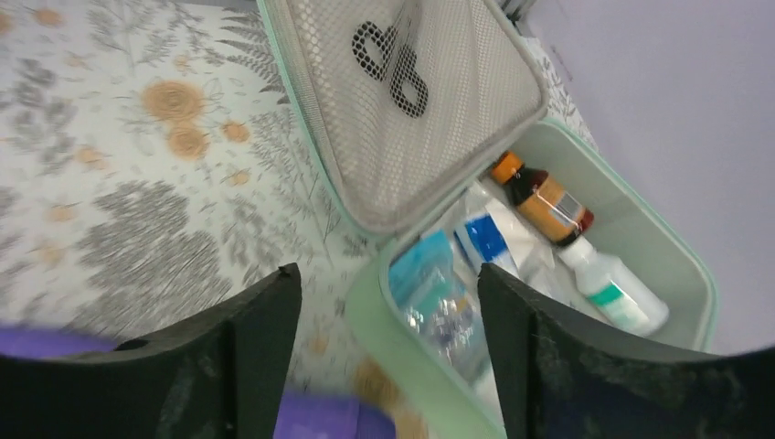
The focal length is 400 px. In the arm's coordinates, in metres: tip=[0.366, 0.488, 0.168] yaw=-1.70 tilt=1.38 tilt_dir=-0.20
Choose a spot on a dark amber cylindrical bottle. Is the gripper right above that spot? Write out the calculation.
Dark amber cylindrical bottle: at (542, 200)
Going straight down, the gripper lands at: (316, 349)
Gap right in the image ≈ 0.189 m
Gap up in the image ≈ 0.137 m
Image right, in the arm's axes = (cos(yaw), sin(yaw)) = (cos(-1.70), sin(-1.70)) = (-0.129, -0.992)
Image up, in the arm's axes = (-sin(yaw), cos(yaw)) = (0.992, -0.129)
Move = gap right × image right + gap up × image up = 0.189 × (-0.129, -0.992) + 0.137 × (0.992, -0.129) = (0.112, -0.205) m
Target = tip + move = (0.366, 0.488) + (0.112, -0.205) = (0.478, 0.283) m
Distance to move = √(0.112² + (-0.205)²) = 0.234 m
Lined up (within 0.02 m)? 0.234 ≥ 0.02, so no
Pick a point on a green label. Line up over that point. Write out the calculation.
Green label: at (609, 294)
Going straight down, the gripper lands at: (316, 349)
Gap right in the image ≈ 0.252 m
Gap up in the image ≈ 0.057 m
Image right, in the arm's axes = (cos(yaw), sin(yaw)) = (cos(-1.70), sin(-1.70)) = (-0.129, -0.992)
Image up, in the arm's axes = (-sin(yaw), cos(yaw)) = (0.992, -0.129)
Move = gap right × image right + gap up × image up = 0.252 × (-0.129, -0.992) + 0.057 × (0.992, -0.129) = (0.024, -0.257) m
Target = tip + move = (0.366, 0.488) + (0.024, -0.257) = (0.390, 0.231) m
Distance to move = √(0.024² + (-0.257)²) = 0.258 m
Already lined up (within 0.02 m)? 0.258 ≥ 0.02, so no
